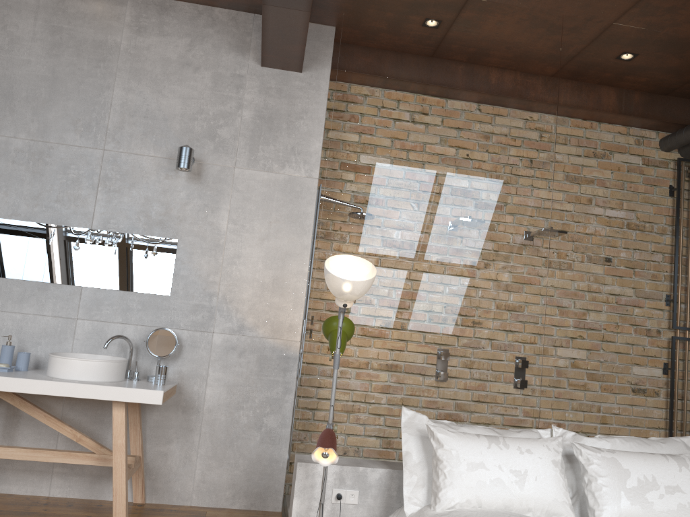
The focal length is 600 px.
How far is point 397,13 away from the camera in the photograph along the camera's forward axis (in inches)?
146

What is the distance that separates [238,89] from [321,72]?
0.60m

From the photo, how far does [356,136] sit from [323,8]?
3.68ft

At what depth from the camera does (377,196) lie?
11.6 feet

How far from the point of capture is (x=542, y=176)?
12.2ft

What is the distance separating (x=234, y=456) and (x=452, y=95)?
8.78ft

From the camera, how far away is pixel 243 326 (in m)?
3.98

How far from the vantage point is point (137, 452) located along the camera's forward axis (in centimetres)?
375

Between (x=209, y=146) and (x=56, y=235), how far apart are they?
45.3 inches

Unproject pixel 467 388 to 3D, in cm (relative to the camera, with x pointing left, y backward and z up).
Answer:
(-71, -349, -76)

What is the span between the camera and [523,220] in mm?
3657

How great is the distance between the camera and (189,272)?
156 inches

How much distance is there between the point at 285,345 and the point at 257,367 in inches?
9.4

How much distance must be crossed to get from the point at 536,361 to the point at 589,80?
5.99 feet

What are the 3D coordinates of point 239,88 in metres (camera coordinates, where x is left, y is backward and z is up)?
(0.73, -4.16, 1.18)

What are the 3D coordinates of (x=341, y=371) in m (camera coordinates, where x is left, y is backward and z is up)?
(0.02, -3.40, -0.64)

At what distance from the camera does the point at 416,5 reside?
372cm

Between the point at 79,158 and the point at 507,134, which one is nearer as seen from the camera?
the point at 507,134

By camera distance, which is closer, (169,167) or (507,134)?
(507,134)

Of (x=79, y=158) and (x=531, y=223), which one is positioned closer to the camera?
(x=531, y=223)

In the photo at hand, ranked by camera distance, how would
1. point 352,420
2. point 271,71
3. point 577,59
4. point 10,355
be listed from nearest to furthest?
point 352,420
point 10,355
point 577,59
point 271,71

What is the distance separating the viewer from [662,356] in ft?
12.1

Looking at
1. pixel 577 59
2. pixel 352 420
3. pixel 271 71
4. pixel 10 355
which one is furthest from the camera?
pixel 271 71
